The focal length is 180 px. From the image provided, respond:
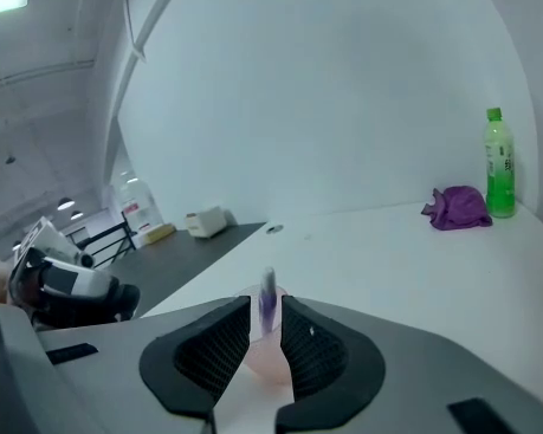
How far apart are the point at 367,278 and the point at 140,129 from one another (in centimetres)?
157.8

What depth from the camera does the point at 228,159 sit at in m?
0.69

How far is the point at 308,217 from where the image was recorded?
58.6cm

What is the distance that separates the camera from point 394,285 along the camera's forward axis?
217 mm

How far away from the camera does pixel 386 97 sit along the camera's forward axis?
1.100 feet

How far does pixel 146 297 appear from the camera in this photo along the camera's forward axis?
42.7 centimetres

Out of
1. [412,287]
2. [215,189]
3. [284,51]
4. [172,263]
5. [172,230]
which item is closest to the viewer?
[412,287]

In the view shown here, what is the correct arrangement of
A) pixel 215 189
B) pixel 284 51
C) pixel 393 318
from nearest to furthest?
pixel 393 318 → pixel 284 51 → pixel 215 189

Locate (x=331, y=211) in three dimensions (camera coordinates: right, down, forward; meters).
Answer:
(0.189, -0.018, 0.543)

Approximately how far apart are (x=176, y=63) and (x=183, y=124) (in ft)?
1.03

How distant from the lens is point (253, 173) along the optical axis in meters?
0.65

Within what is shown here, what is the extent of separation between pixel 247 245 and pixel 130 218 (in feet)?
4.11

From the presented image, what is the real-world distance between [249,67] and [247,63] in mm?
18

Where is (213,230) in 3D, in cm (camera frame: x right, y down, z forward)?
(-25.5, 5.8, 75.7)

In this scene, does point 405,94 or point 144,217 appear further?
point 144,217

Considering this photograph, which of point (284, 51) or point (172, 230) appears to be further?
point (172, 230)

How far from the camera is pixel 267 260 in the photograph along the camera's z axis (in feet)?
1.36

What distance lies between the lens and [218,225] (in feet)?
2.55

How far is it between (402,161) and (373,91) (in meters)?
0.19

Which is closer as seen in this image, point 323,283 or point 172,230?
point 323,283

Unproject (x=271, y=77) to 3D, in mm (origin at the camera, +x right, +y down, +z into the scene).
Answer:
(4, -429, 460)

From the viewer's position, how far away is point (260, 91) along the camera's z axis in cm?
49.8

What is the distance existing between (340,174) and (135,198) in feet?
4.84
